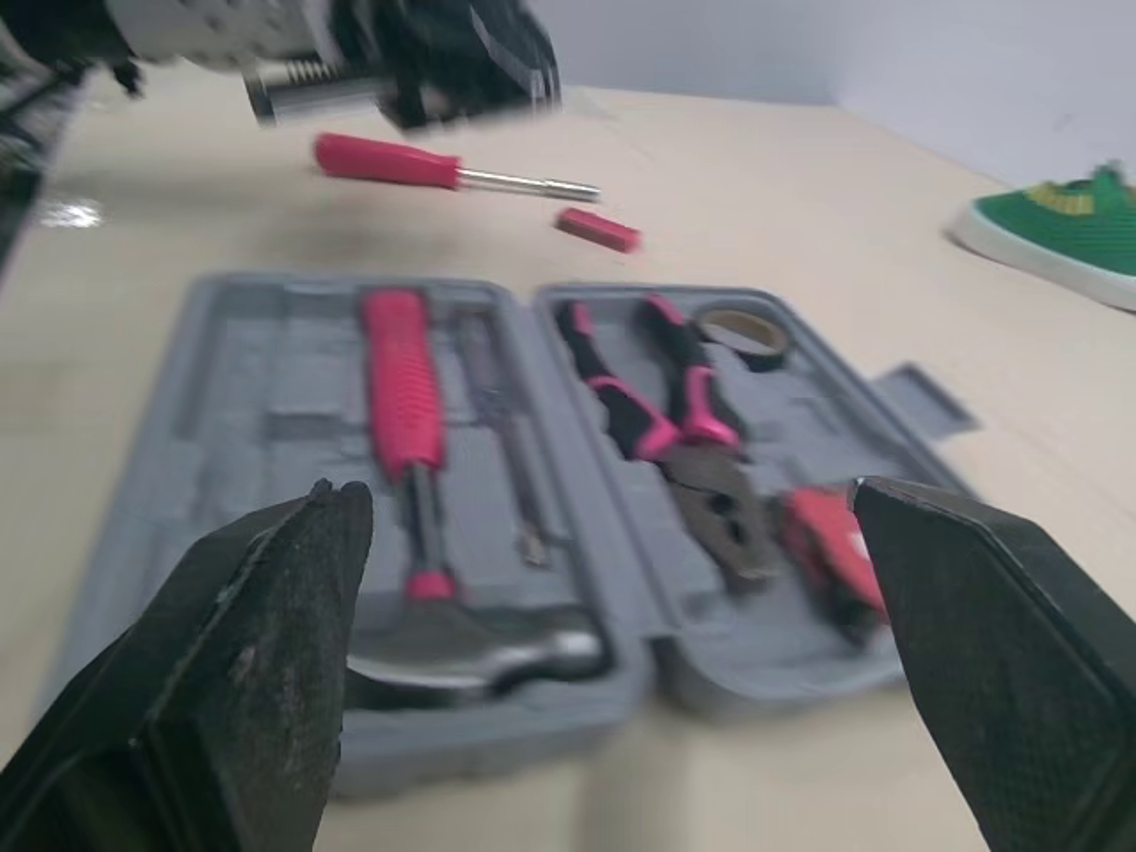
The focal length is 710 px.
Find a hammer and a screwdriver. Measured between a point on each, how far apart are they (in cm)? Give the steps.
Hammer: pixel (448, 655), depth ≈ 15.5 cm
Screwdriver: pixel (357, 158), depth ≈ 41.6 cm
Gap across the image ≈ 23.3 cm
Depth gap = 41.6 - 15.5 = 26.1 cm
Distance = sqrt(gap across the image^2 + depth gap^2) = sqrt(23.3^2 + 26.1^2) = 35.0 cm
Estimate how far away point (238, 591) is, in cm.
6.4
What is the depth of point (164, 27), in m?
0.286
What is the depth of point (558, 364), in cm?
25.8
